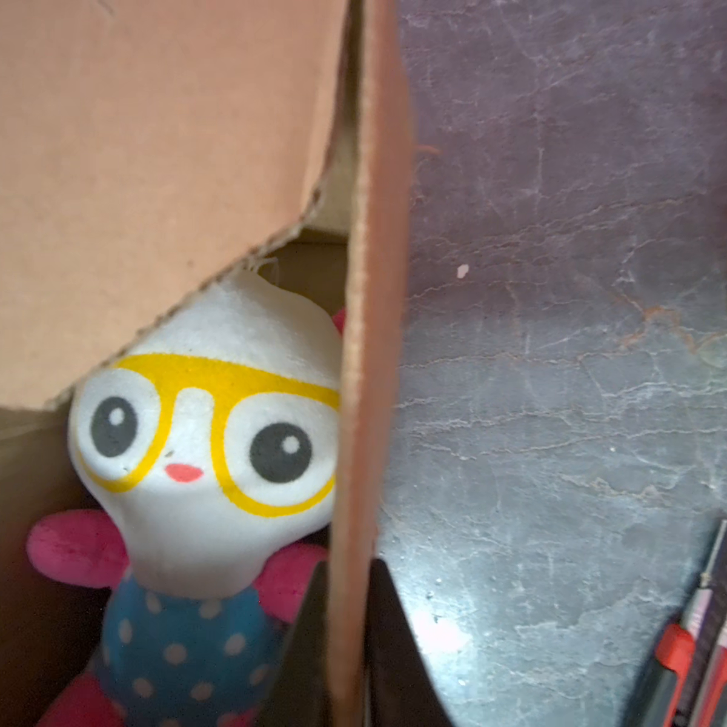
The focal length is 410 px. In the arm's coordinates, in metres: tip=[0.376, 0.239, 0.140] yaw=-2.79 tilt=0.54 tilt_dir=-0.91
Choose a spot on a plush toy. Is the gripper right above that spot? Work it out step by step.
Plush toy: at (203, 425)
Spot straight below the gripper: (339, 586)
Error right in the image ≈ -0.051 m
Error up in the image ≈ 0.029 m
Image right, in the arm's axes = (cos(yaw), sin(yaw)) = (cos(-2.79), sin(-2.79)) = (-0.939, -0.344)
Image up, in the arm's axes = (-sin(yaw), cos(yaw)) = (0.344, -0.939)
Move = error right × image right + error up × image up = -0.051 × (-0.939, -0.344) + 0.029 × (0.344, -0.939) = (0.058, -0.010) m
Goal = tip + move = (0.376, 0.239) + (0.058, -0.010) = (0.434, 0.229) m
Length of the move = √(0.058² + (-0.010)²) = 0.059 m
Lined up (within 0.02 m)? 0.059 ≥ 0.02, so no
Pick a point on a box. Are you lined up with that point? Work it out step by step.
Box: at (30, 165)
Spot straight below the gripper: (339, 586)
Error right in the image ≈ -0.039 m
Error up in the image ≈ 0.075 m
Image right, in the arm's axes = (cos(yaw), sin(yaw)) = (cos(-2.79), sin(-2.79)) = (-0.939, -0.344)
Image up, in the arm's axes = (-sin(yaw), cos(yaw)) = (0.344, -0.939)
Move = error right × image right + error up × image up = -0.039 × (-0.939, -0.344) + 0.075 × (0.344, -0.939) = (0.062, -0.057) m
Goal = tip + move = (0.376, 0.239) + (0.062, -0.057) = (0.438, 0.182) m
Length of the move = √(0.062² + (-0.057)²) = 0.084 m
Lined up (within 0.02 m)? 0.084 ≥ 0.02, so no
